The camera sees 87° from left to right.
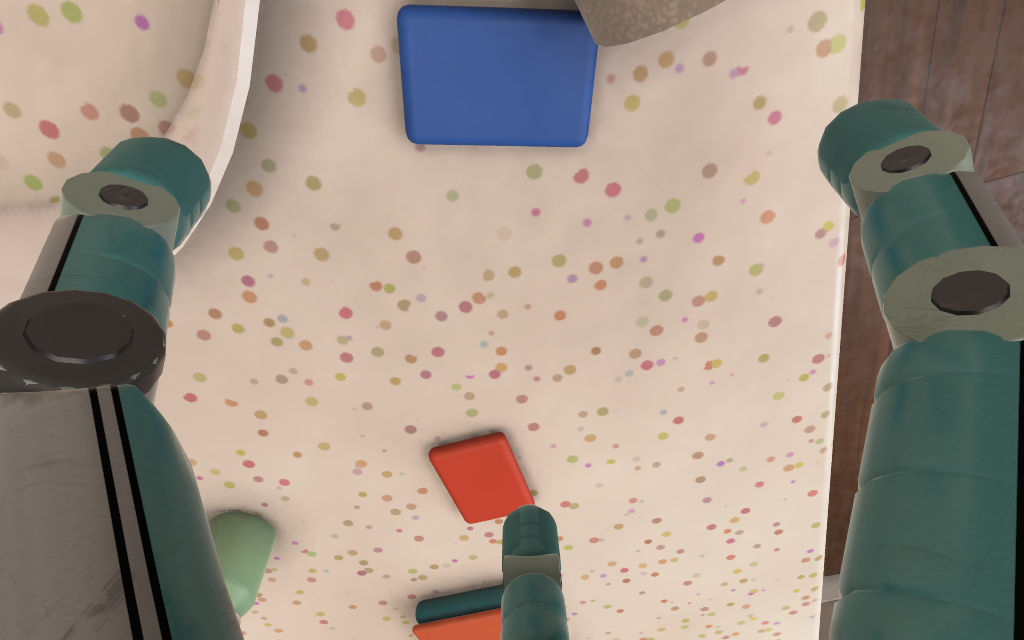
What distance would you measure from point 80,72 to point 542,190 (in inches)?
8.79

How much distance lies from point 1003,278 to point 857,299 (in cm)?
163.4

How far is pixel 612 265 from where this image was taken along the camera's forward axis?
320mm

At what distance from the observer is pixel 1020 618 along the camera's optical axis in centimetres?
4.3

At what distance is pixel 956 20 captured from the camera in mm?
1071

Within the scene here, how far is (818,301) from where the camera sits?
1.119ft

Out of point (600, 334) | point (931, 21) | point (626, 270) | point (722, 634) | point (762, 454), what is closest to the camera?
point (626, 270)

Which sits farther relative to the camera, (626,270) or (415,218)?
(626,270)

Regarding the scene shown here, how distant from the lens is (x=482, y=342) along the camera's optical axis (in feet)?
1.143

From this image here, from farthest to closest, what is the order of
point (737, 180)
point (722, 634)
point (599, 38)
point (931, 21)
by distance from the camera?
point (931, 21), point (722, 634), point (737, 180), point (599, 38)

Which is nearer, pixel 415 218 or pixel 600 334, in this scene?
pixel 415 218

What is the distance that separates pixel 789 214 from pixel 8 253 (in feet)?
1.345

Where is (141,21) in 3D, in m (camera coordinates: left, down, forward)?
(0.163, -0.131, 0.239)

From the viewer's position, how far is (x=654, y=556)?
1.634ft

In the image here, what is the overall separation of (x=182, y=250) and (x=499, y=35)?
0.683ft

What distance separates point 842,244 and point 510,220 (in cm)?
19.7

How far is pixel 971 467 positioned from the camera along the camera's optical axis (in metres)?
0.052

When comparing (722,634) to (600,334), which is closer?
(600,334)

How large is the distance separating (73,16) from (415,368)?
241 millimetres

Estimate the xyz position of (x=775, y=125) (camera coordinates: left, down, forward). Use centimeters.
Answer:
(-13.4, -9.9, 27.7)

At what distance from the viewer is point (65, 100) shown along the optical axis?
0.256m

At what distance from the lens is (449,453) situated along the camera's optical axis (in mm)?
391

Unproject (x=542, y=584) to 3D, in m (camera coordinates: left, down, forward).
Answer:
(-0.008, 0.072, 0.148)
